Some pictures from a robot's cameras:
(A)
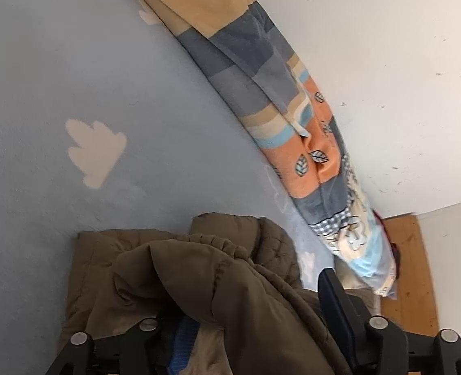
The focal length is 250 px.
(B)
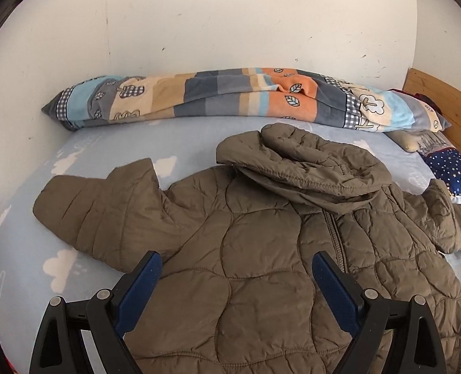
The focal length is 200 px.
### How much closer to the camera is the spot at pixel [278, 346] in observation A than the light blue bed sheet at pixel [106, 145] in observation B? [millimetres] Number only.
450

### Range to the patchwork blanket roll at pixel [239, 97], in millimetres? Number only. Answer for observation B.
590

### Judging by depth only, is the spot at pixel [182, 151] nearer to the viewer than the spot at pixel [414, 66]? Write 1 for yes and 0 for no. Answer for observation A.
1

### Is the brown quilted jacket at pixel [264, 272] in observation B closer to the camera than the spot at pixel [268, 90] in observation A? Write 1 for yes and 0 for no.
1

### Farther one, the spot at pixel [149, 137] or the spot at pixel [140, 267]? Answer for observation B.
spot at pixel [149, 137]

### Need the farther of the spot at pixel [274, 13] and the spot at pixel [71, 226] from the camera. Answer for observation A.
spot at pixel [274, 13]

